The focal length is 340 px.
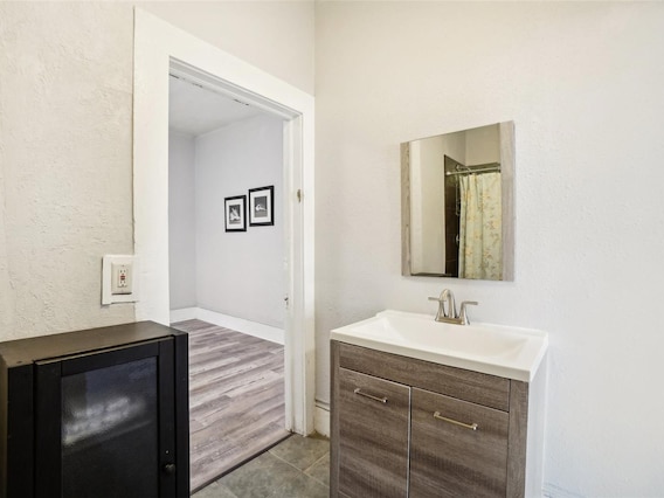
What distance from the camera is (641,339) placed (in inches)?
47.9

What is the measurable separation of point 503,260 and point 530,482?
0.83 m

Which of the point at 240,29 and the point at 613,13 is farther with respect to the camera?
the point at 240,29

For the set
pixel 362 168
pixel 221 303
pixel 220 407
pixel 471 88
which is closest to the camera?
pixel 471 88

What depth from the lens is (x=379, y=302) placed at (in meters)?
1.89

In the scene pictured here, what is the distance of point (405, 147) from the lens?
1750 millimetres

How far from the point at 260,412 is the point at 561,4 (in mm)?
2787

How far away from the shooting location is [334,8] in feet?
6.67

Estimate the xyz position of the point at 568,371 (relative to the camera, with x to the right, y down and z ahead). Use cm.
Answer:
(96, 49, 135)

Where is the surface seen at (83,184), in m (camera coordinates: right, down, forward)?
(-0.88, -0.23, 1.20)

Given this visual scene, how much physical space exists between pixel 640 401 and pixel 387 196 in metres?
1.33

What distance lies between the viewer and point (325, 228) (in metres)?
2.10

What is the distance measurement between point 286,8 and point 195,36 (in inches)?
28.6

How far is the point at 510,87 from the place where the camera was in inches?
57.7

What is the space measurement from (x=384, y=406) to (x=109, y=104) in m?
1.54

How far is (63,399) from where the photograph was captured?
2.86 ft

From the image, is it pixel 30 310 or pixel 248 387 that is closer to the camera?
pixel 30 310

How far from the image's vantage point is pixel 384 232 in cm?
186

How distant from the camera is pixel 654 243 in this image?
1.19 metres

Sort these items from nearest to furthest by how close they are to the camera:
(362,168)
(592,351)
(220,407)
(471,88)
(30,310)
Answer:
(30,310) < (592,351) < (471,88) < (362,168) < (220,407)

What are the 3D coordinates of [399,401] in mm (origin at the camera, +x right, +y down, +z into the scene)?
(255, 579, 1277)

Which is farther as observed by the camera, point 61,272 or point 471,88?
point 471,88

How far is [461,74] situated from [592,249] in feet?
3.18
